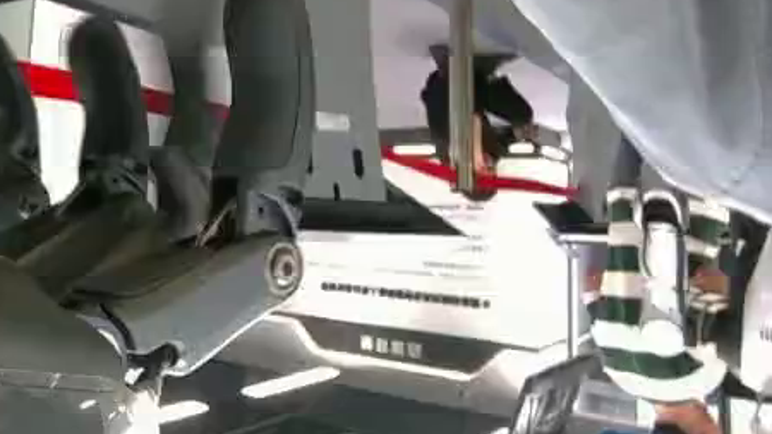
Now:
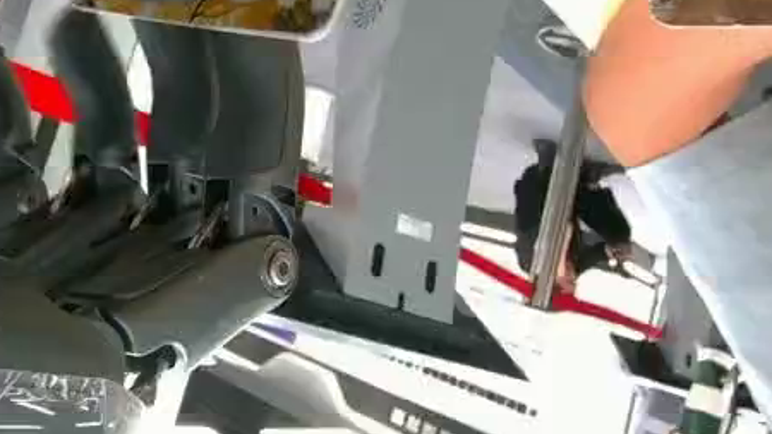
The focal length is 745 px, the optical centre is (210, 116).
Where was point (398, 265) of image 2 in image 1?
[327, 158]
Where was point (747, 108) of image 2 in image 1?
out of view
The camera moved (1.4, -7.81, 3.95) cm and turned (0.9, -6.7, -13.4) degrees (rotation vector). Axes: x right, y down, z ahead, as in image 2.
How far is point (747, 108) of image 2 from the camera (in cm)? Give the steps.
Match in image 1: out of view, so can't triangulate
Depth ≈ 45.9 cm
